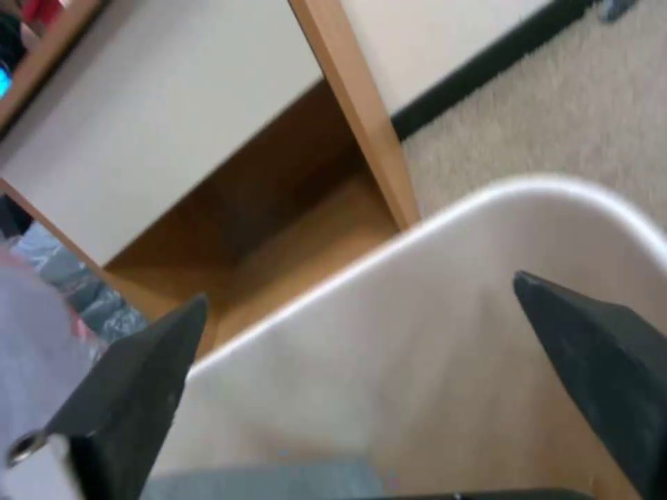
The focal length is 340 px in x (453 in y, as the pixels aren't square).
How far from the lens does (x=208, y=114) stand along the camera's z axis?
1.240 ft

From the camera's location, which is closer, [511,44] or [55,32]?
[55,32]

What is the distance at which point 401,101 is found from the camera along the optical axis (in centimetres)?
73.5

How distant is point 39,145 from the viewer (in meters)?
0.375

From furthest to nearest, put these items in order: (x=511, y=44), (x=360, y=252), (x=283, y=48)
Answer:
(x=511, y=44)
(x=360, y=252)
(x=283, y=48)

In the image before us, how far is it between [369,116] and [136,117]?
29.0cm

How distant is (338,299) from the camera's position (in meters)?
0.240

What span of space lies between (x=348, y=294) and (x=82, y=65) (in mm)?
325

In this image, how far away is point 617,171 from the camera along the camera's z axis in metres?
0.438

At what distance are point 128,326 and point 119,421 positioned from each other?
2.605ft

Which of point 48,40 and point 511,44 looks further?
point 511,44

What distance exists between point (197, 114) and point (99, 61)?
97 millimetres

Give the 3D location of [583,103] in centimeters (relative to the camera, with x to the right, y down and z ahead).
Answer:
(39.0, -17.3, 52.3)

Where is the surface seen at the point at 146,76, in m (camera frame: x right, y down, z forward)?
(-0.193, -0.136, 0.348)

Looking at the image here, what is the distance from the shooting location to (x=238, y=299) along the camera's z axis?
63.0 cm

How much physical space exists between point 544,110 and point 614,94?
0.091 meters

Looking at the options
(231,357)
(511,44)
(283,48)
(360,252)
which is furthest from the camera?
(511,44)

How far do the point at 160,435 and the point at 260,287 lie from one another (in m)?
0.536

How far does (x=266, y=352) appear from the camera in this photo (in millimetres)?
248

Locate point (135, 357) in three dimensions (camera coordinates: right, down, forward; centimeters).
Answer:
(-4.9, 2.0, 8.4)

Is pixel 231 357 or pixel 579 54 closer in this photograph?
pixel 231 357

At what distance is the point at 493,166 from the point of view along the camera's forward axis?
0.560 meters

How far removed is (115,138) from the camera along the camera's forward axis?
37.9 centimetres
